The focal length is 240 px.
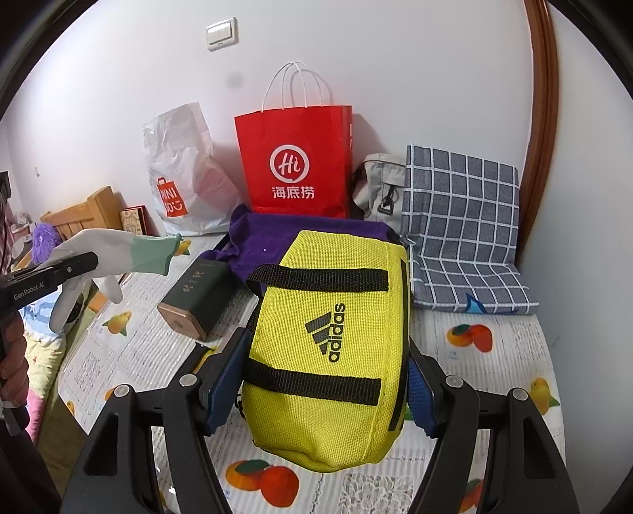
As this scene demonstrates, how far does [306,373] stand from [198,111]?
545 millimetres

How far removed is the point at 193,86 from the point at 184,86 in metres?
0.04

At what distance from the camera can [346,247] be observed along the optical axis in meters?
0.12

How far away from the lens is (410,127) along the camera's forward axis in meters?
0.48

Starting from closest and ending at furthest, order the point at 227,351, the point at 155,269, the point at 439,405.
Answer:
the point at 439,405 < the point at 227,351 < the point at 155,269

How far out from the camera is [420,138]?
0.49m

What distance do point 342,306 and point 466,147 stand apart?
584 millimetres

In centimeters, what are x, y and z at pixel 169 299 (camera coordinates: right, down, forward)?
(-22.3, 6.3, 31.9)

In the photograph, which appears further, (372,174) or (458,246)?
(372,174)

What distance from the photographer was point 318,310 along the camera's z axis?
0.10m

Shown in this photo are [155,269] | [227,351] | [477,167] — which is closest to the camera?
[227,351]

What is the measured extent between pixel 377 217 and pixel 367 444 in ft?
1.54

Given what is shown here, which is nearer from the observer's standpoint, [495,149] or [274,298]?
[274,298]

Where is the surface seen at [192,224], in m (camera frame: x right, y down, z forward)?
(-0.299, -0.081, 0.534)

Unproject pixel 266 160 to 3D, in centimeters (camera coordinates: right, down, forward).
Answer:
(-10.5, -20.6, 48.2)

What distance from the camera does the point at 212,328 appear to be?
0.35 m

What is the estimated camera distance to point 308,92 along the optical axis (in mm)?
478

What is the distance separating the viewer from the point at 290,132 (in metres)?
0.43

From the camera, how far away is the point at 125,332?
1.104ft

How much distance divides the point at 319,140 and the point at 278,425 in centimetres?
46.2

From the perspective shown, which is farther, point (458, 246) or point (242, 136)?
point (242, 136)

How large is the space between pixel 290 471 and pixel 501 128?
765mm

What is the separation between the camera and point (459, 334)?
309mm
